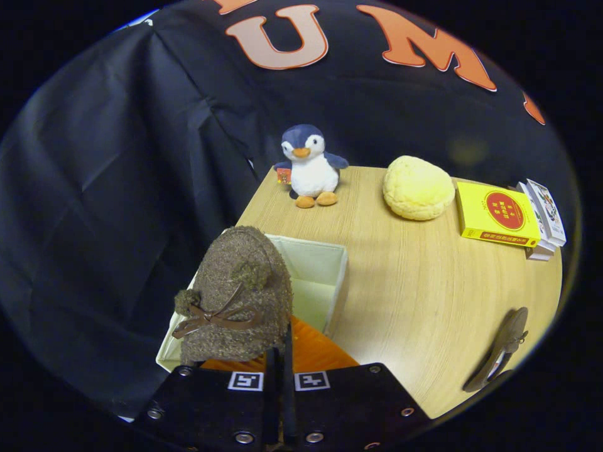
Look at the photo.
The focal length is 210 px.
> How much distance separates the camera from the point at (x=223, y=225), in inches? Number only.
37.7
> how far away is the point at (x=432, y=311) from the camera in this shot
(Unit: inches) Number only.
11.9
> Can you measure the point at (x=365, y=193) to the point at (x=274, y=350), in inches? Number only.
20.5
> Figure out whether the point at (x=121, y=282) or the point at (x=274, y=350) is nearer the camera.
point at (x=274, y=350)
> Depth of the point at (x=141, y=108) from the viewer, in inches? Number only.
18.2
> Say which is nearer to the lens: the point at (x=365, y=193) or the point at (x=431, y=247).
point at (x=431, y=247)
